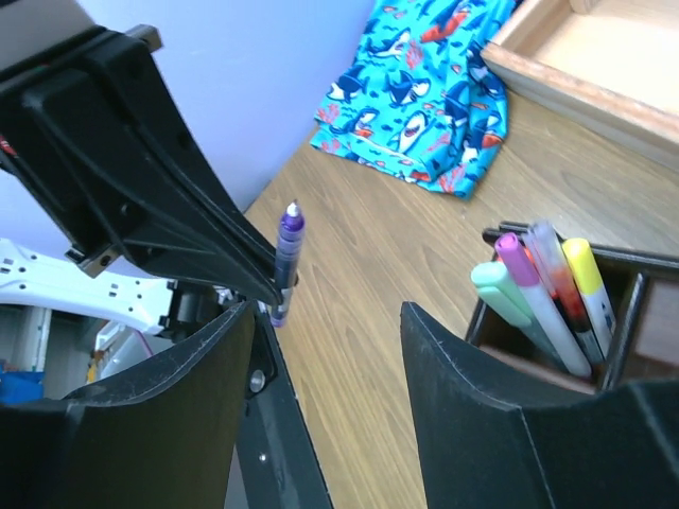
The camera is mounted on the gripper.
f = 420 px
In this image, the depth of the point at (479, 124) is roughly 46 cm.
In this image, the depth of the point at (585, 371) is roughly 26 cm.
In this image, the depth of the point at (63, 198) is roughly 17 cm.
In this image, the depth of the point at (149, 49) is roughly 16 cm.
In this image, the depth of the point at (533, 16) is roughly 42 cm.
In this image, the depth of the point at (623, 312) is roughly 20 cm.
